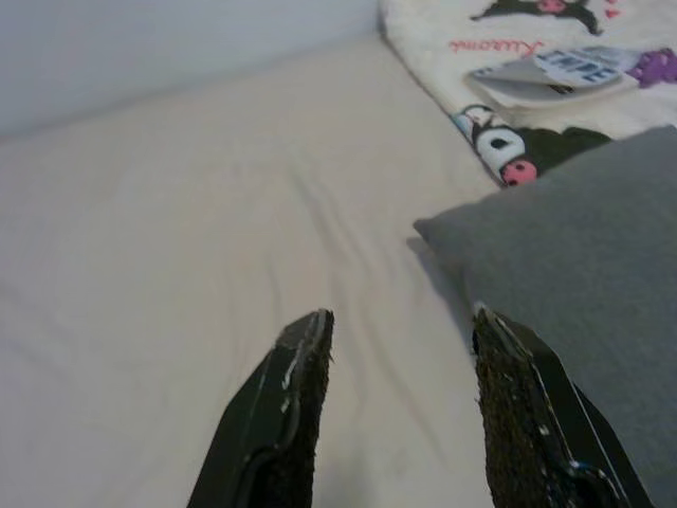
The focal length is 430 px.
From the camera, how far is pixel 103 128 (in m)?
0.82

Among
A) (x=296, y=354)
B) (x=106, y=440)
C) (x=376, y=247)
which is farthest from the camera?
(x=376, y=247)

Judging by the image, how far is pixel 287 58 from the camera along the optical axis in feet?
2.81

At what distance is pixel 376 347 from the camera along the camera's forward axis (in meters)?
0.46

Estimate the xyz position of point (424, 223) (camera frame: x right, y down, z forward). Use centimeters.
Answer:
(9.2, -3.7, 48.3)

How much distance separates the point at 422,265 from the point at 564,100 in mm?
317

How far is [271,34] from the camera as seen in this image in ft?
2.71

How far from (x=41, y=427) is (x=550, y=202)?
0.55 m

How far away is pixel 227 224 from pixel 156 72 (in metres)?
0.45

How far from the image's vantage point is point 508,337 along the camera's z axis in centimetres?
9.1

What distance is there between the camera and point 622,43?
2.157ft

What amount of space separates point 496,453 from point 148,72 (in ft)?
3.03

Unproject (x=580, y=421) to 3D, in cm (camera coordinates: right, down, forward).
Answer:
(3.9, 2.7, 6.9)

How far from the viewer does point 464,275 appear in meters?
0.42

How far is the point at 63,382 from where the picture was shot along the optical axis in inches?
18.14

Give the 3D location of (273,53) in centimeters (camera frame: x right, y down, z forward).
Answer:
(-14.0, -40.6, 84.9)

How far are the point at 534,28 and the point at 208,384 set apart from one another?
74.9 centimetres

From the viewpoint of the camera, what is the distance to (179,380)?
1.462 ft

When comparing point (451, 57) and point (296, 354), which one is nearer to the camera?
point (296, 354)

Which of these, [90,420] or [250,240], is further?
[250,240]

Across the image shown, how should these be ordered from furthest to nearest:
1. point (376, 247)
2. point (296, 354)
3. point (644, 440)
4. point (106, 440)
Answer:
point (376, 247), point (106, 440), point (644, 440), point (296, 354)

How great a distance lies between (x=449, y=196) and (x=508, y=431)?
505 mm

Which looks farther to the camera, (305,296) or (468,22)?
(468,22)
